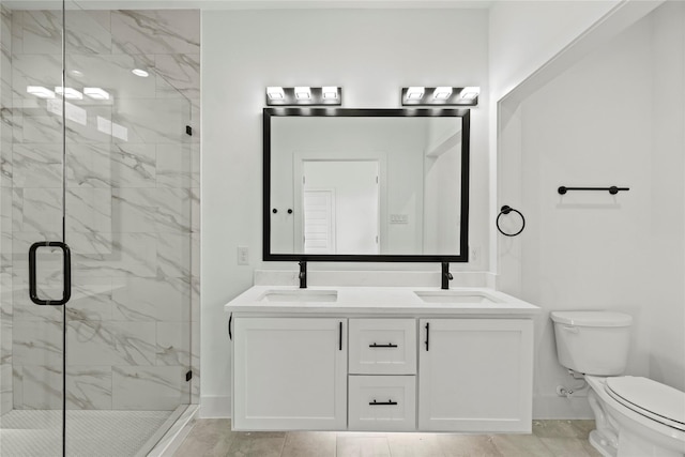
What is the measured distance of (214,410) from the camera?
241 centimetres

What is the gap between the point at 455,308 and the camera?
187 cm

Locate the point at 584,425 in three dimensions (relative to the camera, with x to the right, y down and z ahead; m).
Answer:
(1.46, 1.19, 2.30)

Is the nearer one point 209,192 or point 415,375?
point 415,375

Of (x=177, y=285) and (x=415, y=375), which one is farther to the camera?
(x=177, y=285)

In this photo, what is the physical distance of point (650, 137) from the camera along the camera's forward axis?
2348mm

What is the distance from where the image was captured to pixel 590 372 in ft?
7.16

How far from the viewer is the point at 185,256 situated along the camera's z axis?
7.82 ft

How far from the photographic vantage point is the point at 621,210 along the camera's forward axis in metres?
2.37

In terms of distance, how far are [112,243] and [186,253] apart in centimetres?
63

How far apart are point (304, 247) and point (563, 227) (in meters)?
1.64

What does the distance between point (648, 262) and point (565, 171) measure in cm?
76

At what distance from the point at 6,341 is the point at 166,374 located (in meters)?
0.86

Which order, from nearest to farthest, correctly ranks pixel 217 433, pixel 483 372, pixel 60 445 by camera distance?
pixel 60 445 → pixel 483 372 → pixel 217 433

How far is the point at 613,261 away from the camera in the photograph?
2.38m

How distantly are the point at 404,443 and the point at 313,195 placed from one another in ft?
5.04

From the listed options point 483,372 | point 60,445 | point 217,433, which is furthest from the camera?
point 217,433

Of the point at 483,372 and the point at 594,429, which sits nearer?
the point at 483,372

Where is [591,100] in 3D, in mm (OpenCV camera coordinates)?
(1547, -798, 2367)

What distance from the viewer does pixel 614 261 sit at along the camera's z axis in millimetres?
2377

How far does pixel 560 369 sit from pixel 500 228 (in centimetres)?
97

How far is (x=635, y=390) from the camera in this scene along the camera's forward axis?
183cm

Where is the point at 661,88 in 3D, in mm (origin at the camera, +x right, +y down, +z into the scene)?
(1924, -844, 2293)
